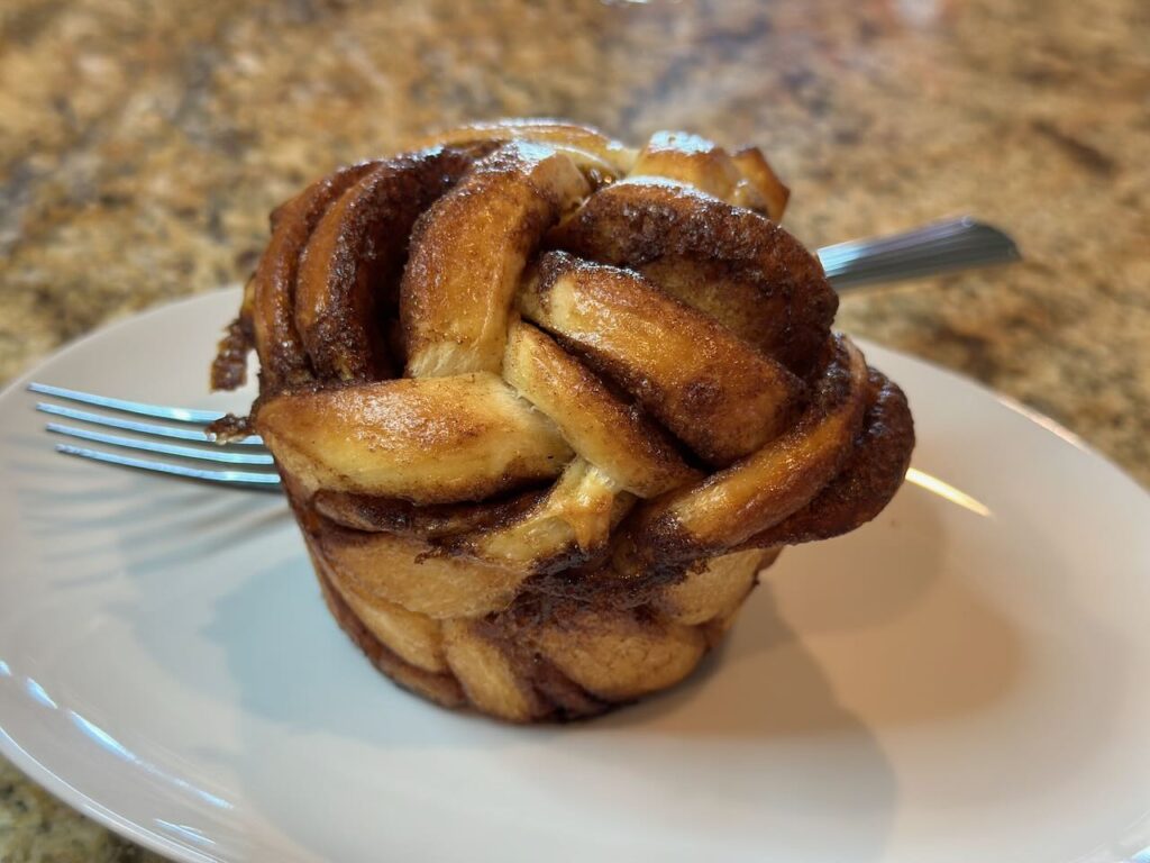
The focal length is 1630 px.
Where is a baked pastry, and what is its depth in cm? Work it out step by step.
Location: (553, 409)
Endpoints: (219, 363), (909, 454)
Span in the image = sqrt((909 - 219)^2 + (454 - 363)^2) = 696 px
Actual span ≈ 9.6 cm
Distance from the camera = focal length * actual span / span in the image = 1630 * 9.6 / 696 = 22.5 cm
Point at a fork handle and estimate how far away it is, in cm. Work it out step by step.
Location: (916, 253)
Endpoints: (822, 268), (1011, 239)
Span in the image = sqrt((1011 - 822)^2 + (268 - 239)^2) = 191 px
Actual span ≈ 3.8 cm
Distance from the camera = focal length * actual span / span in the image = 1630 * 3.8 / 191 = 32.4 cm
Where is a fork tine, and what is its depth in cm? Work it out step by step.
Location: (142, 427)
Endpoints: (36, 406), (261, 447)
Span in the image = sqrt((261 - 36)^2 + (447 - 406)^2) = 229 px
Actual span ≈ 3.9 cm
Distance from the camera = focal length * actual span / span in the image = 1630 * 3.9 / 229 = 27.8 cm
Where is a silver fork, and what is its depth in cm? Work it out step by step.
Location: (255, 460)
Endpoints: (62, 452), (1007, 238)
Span in the image = sqrt((1007 - 62)^2 + (452 - 238)^2) = 969 px
Actual span ≈ 16.7 cm
Distance from the camera = focal length * actual span / span in the image = 1630 * 16.7 / 969 = 28.1 cm
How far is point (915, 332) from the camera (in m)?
0.37
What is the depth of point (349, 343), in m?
0.22
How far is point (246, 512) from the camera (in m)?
0.27
